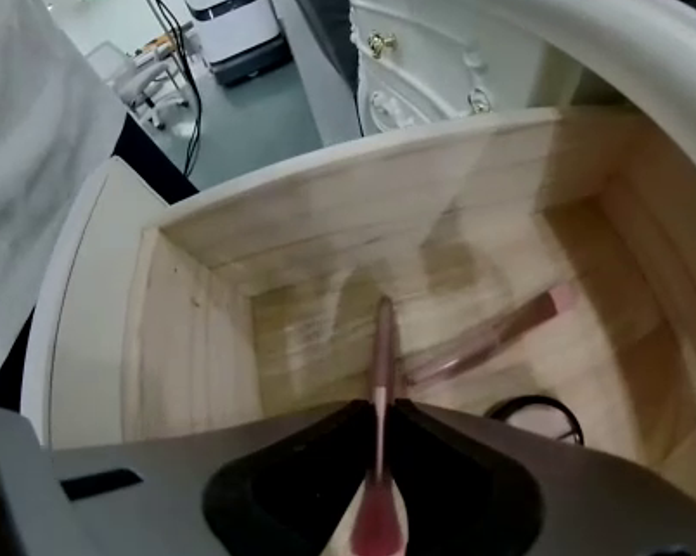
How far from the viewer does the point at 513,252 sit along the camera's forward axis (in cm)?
12.9

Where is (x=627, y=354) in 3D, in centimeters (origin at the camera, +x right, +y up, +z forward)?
(14.6, -4.2, 8.9)

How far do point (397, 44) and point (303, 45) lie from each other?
2.897 ft

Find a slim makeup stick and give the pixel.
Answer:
(380, 354)

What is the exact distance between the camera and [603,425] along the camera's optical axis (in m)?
0.082

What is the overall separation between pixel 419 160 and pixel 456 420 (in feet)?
0.315

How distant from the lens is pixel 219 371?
106 mm

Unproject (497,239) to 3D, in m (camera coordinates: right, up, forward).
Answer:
(0.085, 0.022, 0.134)

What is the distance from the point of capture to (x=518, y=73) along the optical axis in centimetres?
9.5

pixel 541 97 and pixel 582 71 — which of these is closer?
pixel 582 71

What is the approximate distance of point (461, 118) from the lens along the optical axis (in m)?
0.083

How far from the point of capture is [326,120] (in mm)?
1075

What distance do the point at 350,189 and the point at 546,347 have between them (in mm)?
119

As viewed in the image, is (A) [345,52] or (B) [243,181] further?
(A) [345,52]

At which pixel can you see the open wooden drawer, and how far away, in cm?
(206, 354), 10.2 cm

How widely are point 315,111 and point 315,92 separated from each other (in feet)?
0.282

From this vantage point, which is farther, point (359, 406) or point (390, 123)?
point (390, 123)

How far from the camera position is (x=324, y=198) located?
100mm

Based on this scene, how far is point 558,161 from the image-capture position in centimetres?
9.7
